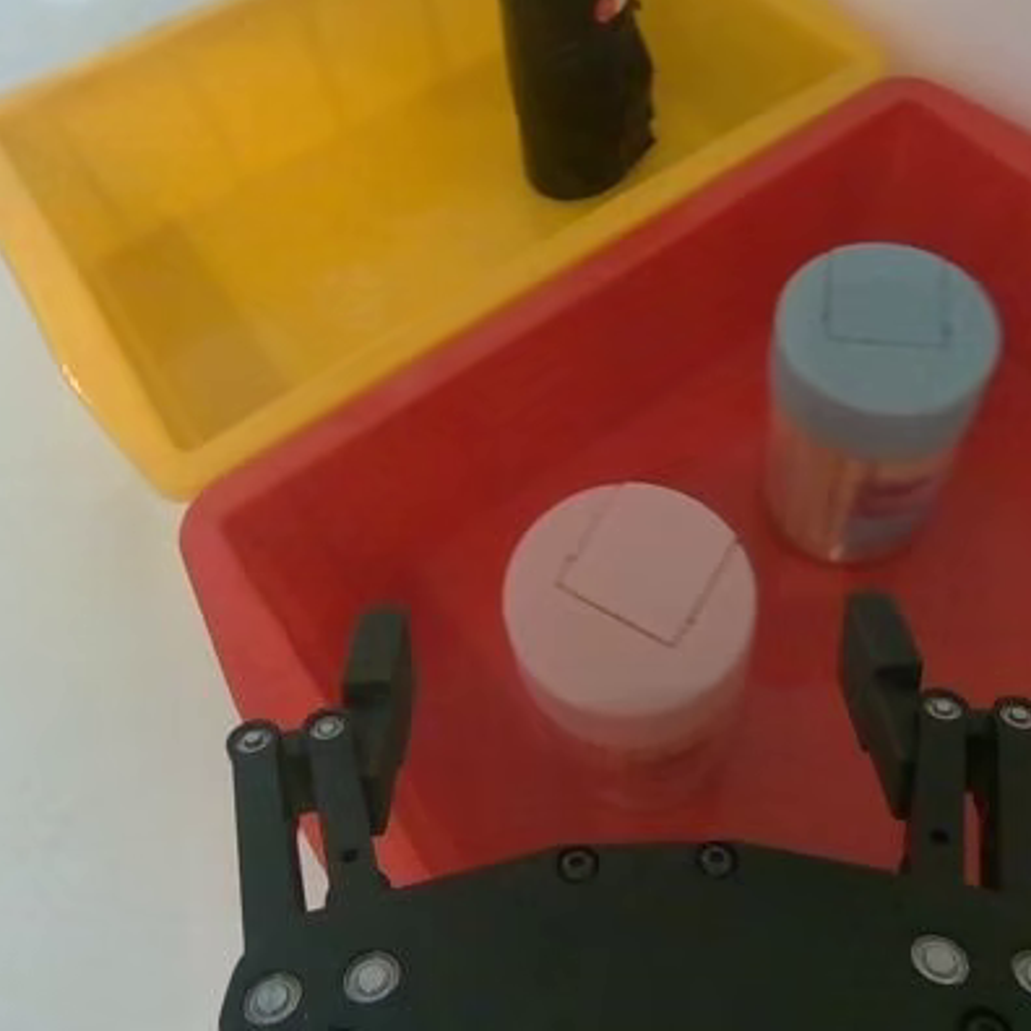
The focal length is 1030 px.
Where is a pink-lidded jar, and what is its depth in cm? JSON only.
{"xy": [631, 602], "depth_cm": 20.0}
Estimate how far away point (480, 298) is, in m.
0.264
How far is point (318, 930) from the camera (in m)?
0.107
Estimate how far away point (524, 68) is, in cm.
33.4
